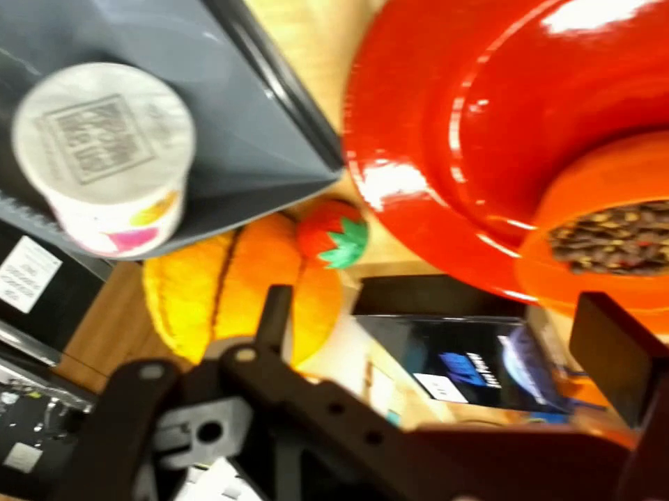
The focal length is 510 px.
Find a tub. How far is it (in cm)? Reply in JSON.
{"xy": [103, 136], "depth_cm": 24.6}
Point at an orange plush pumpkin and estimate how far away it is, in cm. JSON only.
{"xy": [257, 279], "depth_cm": 31.4}
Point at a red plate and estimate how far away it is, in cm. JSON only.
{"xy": [424, 90], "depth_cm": 22.3}
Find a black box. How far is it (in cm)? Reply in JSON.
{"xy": [452, 354], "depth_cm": 40.1}
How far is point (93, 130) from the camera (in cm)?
24.6
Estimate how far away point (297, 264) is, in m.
0.33
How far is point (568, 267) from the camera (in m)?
0.29
